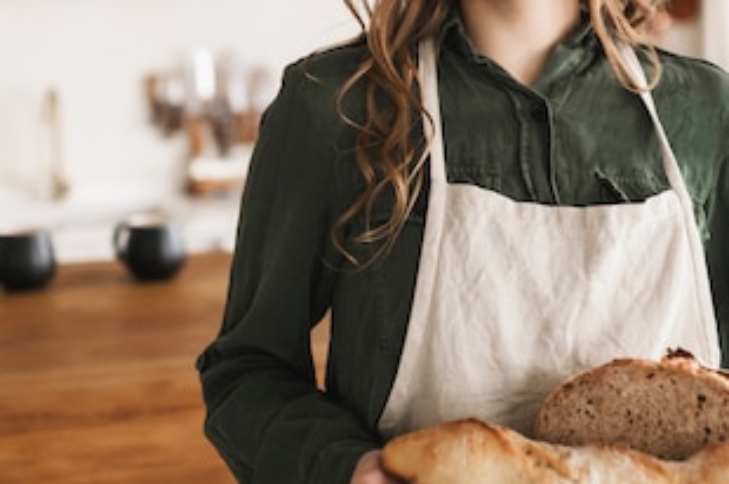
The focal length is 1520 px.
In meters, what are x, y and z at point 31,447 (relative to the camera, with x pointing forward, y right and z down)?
(2.33, -0.49, 0.30)

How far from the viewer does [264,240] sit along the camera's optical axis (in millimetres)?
1433

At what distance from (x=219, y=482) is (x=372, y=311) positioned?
1088mm

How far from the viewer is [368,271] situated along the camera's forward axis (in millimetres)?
1417

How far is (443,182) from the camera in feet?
4.59

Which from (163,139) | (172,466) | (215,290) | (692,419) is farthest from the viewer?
(163,139)

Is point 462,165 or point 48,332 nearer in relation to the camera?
point 462,165

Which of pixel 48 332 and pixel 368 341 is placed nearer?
pixel 368 341

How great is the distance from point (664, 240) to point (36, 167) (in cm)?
386

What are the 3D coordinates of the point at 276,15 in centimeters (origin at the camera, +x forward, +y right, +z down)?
(512, -30, -76)

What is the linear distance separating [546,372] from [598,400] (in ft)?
0.37

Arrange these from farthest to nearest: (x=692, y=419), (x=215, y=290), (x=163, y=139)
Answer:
(x=163, y=139) > (x=215, y=290) > (x=692, y=419)

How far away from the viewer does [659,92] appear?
147 centimetres

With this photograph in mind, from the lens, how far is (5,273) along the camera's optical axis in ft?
9.46

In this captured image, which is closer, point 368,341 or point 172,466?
point 368,341

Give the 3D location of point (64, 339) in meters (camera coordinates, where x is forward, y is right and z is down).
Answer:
(2.59, -0.50, 0.16)

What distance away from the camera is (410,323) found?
4.58ft

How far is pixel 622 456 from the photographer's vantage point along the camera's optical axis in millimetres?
1223

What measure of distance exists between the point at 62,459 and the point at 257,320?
102cm

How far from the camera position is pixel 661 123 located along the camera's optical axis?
1.46 m

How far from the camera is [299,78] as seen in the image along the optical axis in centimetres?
142

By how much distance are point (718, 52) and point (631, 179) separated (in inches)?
145

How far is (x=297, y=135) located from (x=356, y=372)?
0.23 metres
